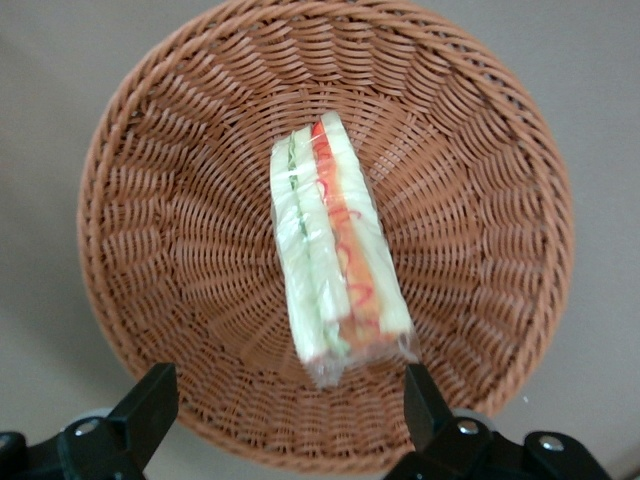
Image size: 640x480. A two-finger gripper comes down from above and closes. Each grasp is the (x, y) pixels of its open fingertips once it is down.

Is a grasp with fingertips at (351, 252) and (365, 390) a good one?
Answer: No

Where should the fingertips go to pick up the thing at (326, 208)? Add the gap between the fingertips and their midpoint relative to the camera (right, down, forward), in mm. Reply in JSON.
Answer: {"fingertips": [[268, 330], [415, 233]], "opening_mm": 84, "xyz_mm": [7, 18, 180]}

